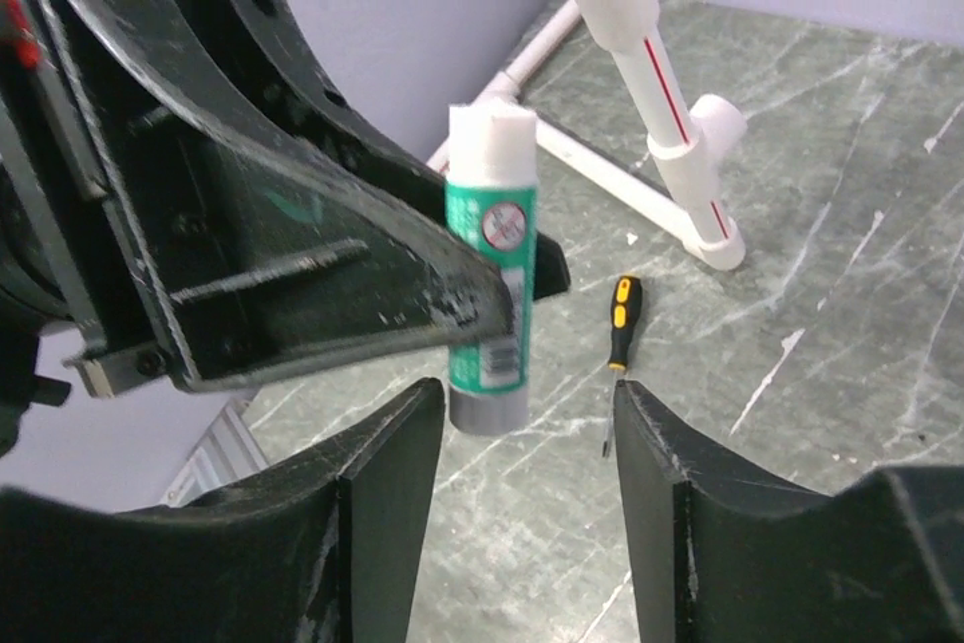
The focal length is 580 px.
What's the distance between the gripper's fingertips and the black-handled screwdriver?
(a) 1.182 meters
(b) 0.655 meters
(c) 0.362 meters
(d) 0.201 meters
(c)
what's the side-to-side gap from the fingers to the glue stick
left: 0.006 meters
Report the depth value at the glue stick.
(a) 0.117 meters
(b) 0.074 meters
(a)
